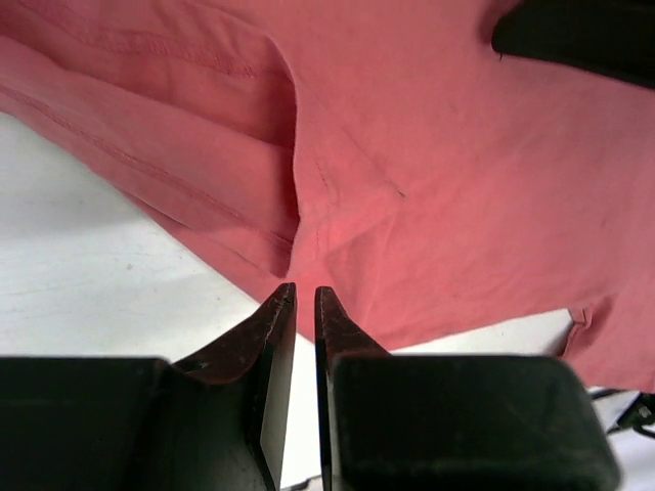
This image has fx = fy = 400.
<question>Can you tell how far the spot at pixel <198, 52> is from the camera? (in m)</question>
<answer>Around 0.15 m</answer>
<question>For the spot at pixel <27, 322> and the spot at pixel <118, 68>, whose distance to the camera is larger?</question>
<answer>The spot at pixel <27, 322></answer>
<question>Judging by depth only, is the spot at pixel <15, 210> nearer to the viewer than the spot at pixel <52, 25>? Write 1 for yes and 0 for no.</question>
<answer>0</answer>
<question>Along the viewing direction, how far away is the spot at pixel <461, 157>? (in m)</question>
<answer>Around 0.21 m</answer>
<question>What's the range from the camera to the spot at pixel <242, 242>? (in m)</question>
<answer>Around 0.18 m</answer>
